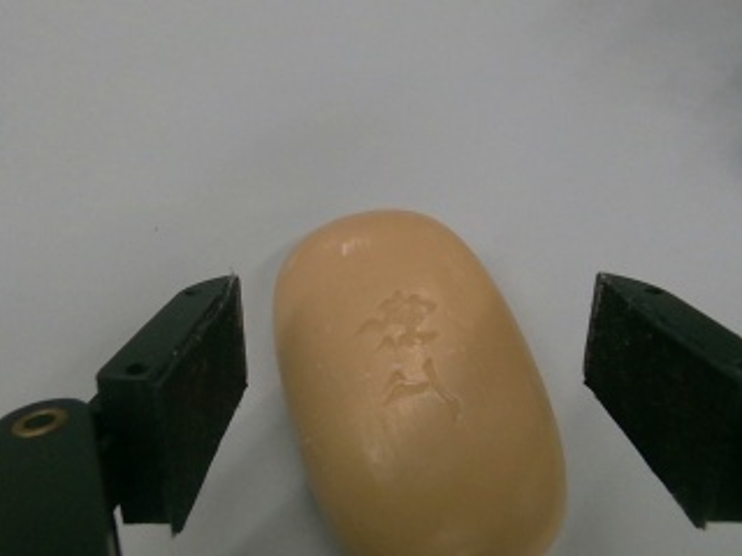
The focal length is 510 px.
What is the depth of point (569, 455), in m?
0.13
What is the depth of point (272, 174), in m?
0.17
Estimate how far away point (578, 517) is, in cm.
12.0
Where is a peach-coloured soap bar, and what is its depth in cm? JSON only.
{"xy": [416, 399], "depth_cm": 10.7}
